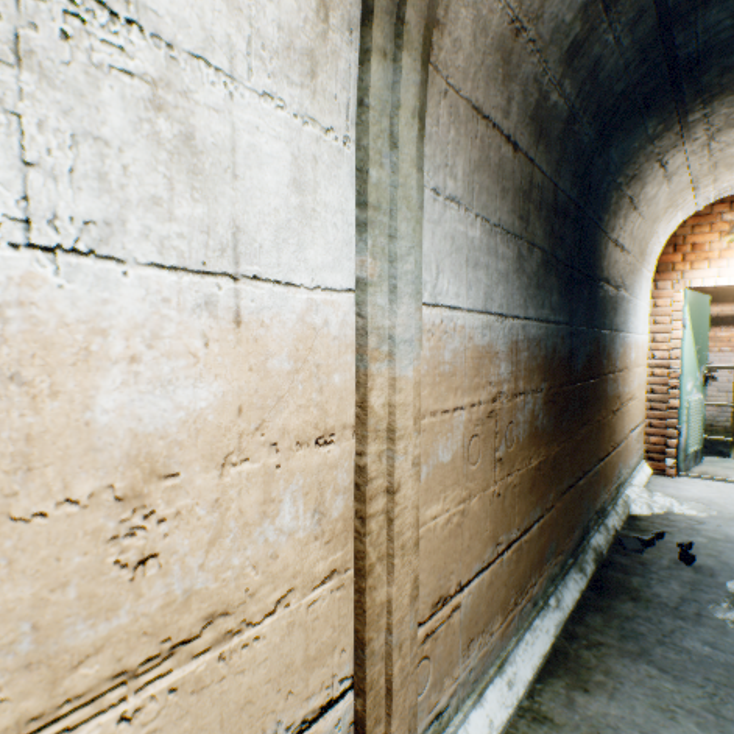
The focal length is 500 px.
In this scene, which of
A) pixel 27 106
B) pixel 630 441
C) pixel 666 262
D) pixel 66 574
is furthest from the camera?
pixel 666 262

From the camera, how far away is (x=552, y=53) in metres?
2.00

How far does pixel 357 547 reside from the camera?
1.21 m

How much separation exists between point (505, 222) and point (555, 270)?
734 mm

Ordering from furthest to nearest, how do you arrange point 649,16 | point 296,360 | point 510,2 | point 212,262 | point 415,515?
point 649,16
point 510,2
point 415,515
point 296,360
point 212,262

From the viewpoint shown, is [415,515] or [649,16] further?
[649,16]

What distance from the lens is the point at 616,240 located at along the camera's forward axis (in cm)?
383

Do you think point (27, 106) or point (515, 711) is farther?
point (515, 711)

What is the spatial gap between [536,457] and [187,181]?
2102mm

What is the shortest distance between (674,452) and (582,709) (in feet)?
14.6

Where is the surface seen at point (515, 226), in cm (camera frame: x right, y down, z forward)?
(61, -58, 207)

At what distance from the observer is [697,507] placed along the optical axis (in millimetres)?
4536

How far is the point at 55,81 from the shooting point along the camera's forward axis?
649 mm

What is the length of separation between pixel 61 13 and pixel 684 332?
6.39m

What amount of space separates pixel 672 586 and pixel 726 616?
1.21 feet

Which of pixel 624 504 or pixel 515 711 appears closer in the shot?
pixel 515 711

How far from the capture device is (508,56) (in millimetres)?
1780

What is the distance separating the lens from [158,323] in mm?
776

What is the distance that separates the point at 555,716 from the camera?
1.98 meters

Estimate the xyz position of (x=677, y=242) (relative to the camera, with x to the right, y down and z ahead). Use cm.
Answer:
(342, -137, 560)

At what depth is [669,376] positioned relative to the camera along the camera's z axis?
565 cm

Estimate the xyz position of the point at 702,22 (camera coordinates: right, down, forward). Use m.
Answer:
(1.60, -1.64, 2.45)

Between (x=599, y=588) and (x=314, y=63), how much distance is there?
126 inches
